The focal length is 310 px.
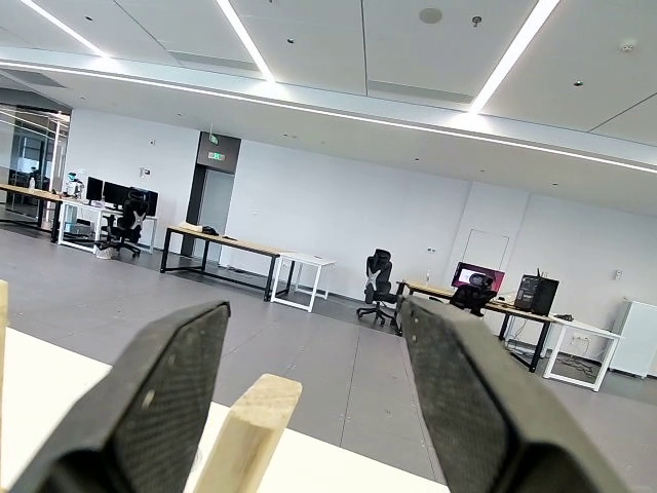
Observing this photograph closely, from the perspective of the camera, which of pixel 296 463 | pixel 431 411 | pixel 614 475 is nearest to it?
pixel 614 475

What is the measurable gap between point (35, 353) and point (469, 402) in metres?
0.61

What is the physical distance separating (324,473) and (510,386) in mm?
360

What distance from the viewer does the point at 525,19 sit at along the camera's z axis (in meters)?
1.91

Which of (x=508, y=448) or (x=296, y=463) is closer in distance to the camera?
(x=508, y=448)

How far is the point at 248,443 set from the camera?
11.2 cm

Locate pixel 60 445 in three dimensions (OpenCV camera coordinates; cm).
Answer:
(-4.0, 2.6, 4.7)

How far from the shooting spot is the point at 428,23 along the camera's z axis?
6.883 ft

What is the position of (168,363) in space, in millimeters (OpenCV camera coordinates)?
(-32, 19, 66)

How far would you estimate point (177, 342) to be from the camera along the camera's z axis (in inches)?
2.72

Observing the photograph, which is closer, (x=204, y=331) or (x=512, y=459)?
(x=512, y=459)

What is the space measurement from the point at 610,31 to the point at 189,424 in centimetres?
291.1

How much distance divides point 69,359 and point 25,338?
104mm

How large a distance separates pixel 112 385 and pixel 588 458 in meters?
0.08

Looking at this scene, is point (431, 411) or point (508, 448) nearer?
point (508, 448)

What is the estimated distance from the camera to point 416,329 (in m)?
0.09

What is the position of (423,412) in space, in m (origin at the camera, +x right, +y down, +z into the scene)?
(0.028, 0.038, 0.086)

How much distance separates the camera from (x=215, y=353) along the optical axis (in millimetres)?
91

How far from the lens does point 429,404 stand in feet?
0.27

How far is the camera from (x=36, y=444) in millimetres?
321

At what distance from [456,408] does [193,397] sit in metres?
0.06

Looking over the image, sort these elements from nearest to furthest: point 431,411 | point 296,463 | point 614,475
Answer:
1. point 614,475
2. point 431,411
3. point 296,463

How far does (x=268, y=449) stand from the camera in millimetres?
115
